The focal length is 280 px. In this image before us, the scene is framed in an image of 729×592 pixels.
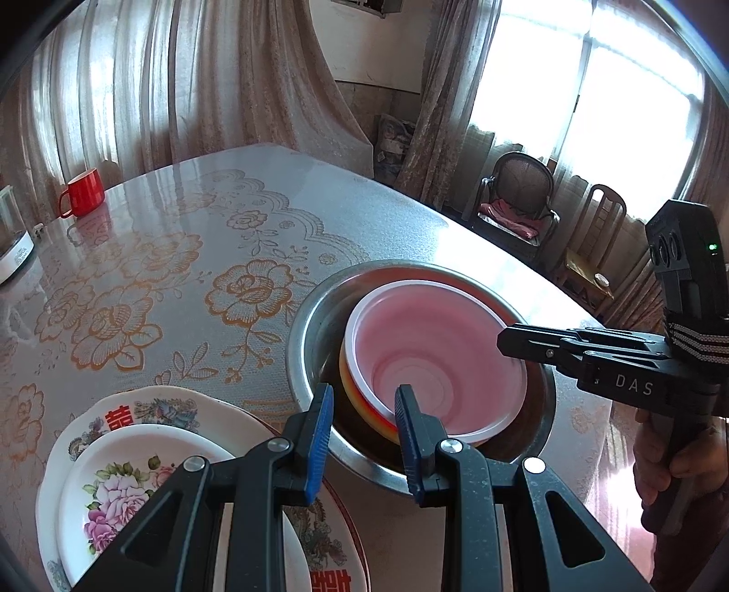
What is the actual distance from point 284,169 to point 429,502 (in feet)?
1.944

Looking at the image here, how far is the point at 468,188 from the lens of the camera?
201.1 centimetres

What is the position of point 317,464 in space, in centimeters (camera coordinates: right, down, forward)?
(-1.4, 4.5, 7.7)

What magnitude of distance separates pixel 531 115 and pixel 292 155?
1994mm

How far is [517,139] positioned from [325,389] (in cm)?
233.8

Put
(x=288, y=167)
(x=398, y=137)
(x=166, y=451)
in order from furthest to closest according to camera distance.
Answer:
(x=398, y=137), (x=288, y=167), (x=166, y=451)

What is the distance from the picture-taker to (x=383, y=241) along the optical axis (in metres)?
0.339

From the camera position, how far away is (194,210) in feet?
1.157

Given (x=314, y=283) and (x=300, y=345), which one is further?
(x=314, y=283)

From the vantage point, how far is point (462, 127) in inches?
67.84

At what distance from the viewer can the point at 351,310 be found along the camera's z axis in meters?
0.190

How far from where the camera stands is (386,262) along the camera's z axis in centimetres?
20.7

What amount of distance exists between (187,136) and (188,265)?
1588 mm

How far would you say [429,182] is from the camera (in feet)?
6.954

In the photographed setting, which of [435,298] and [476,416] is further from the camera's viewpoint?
[435,298]

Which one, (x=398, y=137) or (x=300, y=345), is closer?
(x=300, y=345)

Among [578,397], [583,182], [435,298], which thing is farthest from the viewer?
[583,182]

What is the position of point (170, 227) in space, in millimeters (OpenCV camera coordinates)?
(-275, -131, 316)

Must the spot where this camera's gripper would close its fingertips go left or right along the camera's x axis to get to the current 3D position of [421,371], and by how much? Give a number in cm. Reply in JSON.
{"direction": "right", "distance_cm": 4.1}

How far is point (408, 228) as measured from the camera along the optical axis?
373 mm

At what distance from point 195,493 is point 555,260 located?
2.141 m

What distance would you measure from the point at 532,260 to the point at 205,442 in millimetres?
1831

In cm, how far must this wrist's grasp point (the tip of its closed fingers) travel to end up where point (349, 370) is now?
1.2

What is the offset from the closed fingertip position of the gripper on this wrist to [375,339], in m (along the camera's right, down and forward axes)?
(0.009, -0.021, 0.049)

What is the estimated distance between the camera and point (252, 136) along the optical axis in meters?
1.308

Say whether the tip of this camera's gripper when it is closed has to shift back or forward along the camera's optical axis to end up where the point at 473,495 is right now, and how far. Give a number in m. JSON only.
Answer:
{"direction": "back", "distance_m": 0.075}

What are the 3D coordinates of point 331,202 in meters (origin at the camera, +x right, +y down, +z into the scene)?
(-0.048, -0.179, 0.401)
